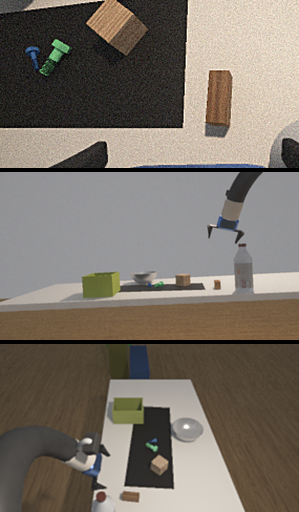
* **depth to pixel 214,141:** 36.1 cm
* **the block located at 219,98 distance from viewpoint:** 33.9 cm
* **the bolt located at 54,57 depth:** 47.5 cm
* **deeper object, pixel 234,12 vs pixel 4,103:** Pixel 4,103
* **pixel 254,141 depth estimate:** 34.1 cm
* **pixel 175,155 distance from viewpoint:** 37.7 cm
